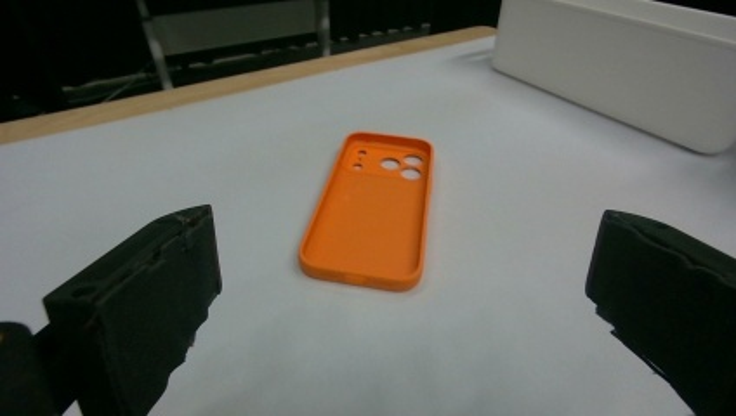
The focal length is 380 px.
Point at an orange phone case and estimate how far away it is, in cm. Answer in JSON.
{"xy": [370, 208], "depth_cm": 26.9}
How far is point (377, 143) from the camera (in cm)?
33.1
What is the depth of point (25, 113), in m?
1.482
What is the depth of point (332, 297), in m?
0.213
